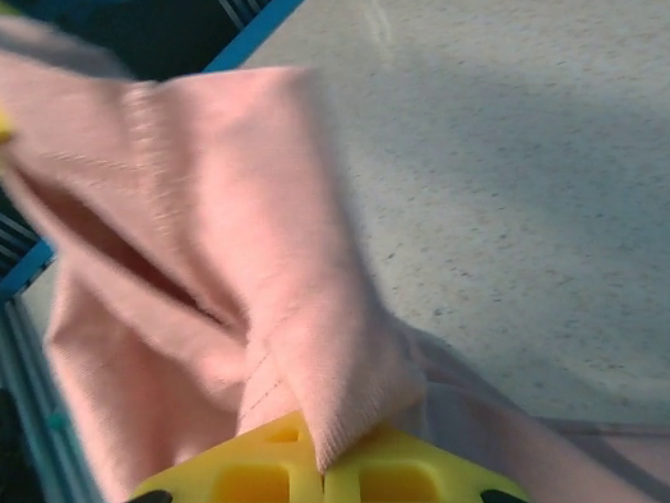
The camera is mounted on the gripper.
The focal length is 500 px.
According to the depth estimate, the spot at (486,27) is 49 centimeters from the camera.
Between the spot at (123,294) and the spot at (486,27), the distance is 48 centimeters.
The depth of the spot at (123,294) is 12 centimeters.
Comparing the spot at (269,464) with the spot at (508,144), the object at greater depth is the spot at (508,144).
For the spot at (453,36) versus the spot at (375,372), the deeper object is the spot at (453,36).
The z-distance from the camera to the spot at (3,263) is 67 centimeters.
